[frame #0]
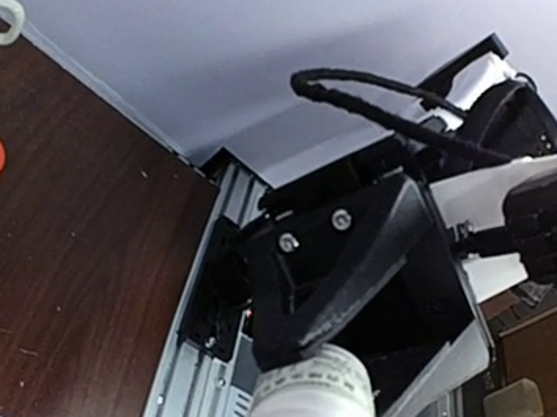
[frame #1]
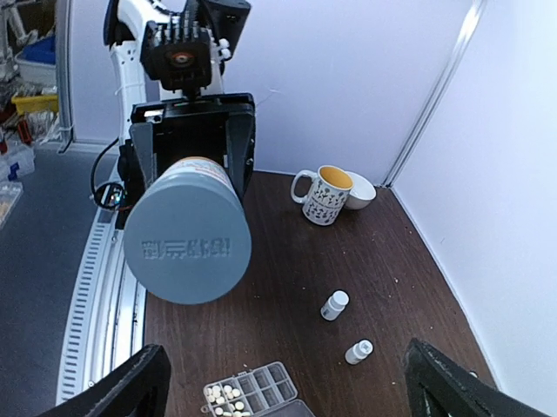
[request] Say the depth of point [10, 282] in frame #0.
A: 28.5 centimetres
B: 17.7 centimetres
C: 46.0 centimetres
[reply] C
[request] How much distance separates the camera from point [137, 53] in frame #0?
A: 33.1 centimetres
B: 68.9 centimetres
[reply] B
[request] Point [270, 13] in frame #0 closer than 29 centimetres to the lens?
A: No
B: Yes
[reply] A
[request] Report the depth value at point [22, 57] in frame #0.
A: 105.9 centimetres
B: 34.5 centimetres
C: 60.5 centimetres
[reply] C
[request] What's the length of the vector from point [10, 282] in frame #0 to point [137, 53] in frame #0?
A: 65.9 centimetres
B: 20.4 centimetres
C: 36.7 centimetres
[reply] C
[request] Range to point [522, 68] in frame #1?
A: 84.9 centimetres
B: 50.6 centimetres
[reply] B
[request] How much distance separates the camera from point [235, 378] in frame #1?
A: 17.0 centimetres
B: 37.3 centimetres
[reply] B
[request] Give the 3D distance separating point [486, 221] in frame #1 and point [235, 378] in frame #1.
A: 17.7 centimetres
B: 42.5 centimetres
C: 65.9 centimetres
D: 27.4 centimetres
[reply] C
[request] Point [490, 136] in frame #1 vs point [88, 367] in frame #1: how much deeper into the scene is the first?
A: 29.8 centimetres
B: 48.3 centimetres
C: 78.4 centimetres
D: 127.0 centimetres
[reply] A
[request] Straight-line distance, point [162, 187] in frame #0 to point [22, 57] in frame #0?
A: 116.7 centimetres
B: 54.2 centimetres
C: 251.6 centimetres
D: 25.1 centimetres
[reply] D
